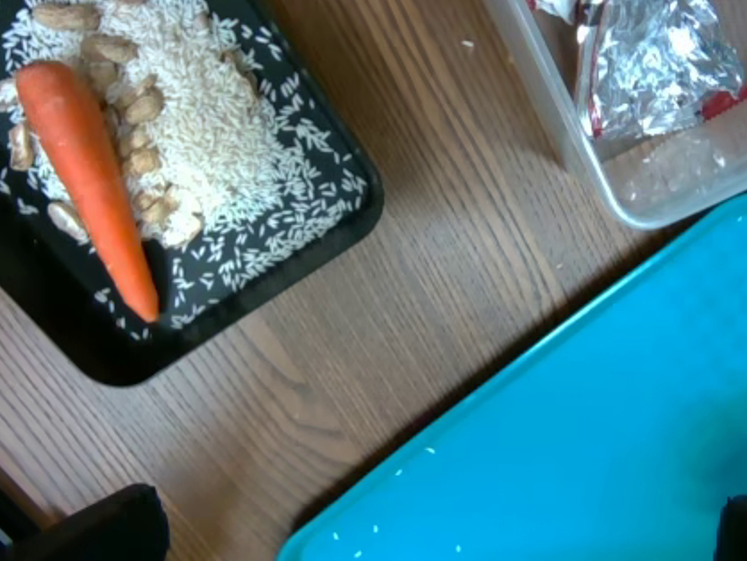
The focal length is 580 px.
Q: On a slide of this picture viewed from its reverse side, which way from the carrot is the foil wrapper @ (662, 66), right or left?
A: left
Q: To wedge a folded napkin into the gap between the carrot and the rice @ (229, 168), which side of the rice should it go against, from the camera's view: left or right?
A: left
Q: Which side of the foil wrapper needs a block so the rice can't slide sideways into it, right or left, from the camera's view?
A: left
